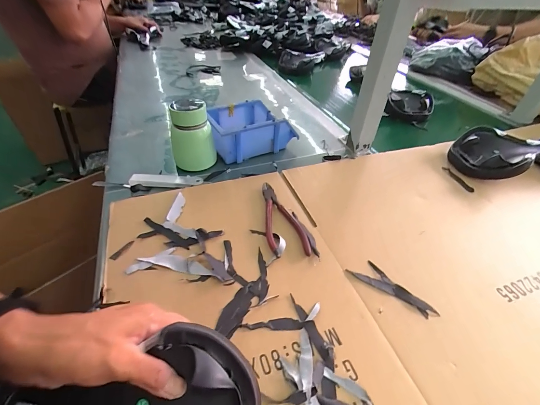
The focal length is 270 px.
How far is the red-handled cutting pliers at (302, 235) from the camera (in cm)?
42.2
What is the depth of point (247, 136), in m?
0.56
